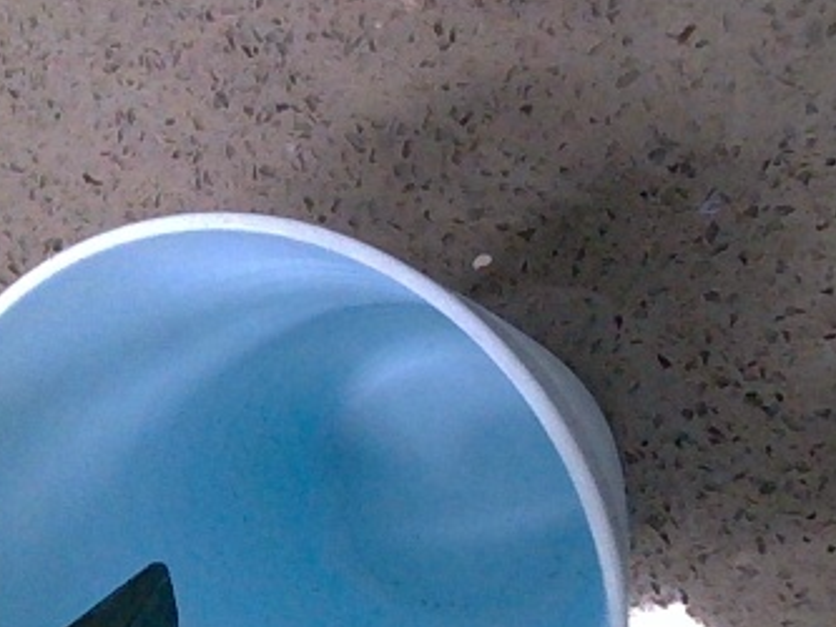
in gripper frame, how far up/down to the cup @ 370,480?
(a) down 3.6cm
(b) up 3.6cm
(a)
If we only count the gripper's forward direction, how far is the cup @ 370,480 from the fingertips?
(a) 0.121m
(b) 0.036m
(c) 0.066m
(c)
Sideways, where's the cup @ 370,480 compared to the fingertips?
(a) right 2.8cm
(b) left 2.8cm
(b)
